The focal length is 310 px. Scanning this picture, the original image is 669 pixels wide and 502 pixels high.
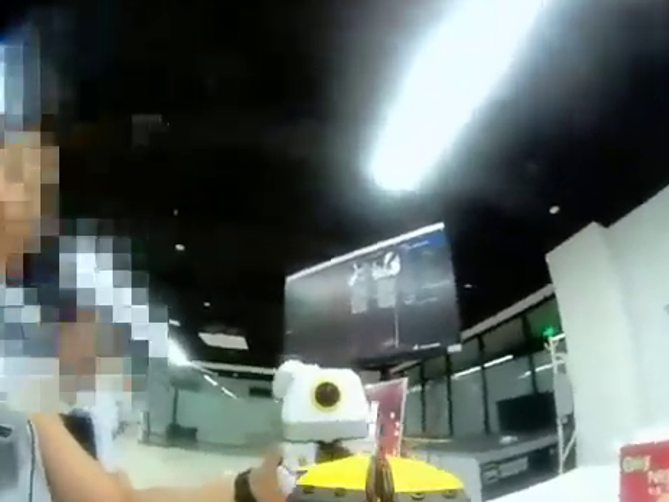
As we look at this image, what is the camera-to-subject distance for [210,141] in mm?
1967

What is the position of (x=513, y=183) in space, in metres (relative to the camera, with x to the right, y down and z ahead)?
(1.307, -0.572, 1.987)

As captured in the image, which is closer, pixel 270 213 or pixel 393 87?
pixel 393 87

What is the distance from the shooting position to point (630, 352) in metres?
1.411

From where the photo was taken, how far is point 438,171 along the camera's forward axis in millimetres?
2038

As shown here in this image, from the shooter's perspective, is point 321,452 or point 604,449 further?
point 604,449

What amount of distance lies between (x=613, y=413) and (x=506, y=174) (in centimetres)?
208.6

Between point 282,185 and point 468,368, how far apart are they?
374.3 cm

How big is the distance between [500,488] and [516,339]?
2.353 meters

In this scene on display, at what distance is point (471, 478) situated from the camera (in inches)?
61.04

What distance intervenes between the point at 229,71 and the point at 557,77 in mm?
1917

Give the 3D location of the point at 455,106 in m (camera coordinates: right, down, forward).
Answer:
(0.622, -0.832, 1.465)

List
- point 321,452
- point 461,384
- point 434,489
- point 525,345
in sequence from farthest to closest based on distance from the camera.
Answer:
point 461,384
point 525,345
point 321,452
point 434,489

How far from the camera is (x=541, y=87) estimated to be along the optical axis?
4.402 feet

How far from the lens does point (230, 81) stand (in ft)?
5.306

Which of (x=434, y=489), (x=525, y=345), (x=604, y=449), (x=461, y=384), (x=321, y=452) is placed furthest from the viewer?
(x=461, y=384)

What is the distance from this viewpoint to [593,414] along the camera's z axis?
1.533m

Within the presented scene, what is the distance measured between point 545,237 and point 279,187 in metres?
2.389

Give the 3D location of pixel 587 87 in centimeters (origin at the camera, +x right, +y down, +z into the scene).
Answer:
(145.8, -114.5, 121.1)

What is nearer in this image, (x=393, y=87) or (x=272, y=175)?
(x=393, y=87)

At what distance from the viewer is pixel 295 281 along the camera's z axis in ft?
3.515

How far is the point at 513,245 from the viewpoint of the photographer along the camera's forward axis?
254.7 cm

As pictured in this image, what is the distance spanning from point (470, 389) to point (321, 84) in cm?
433.7
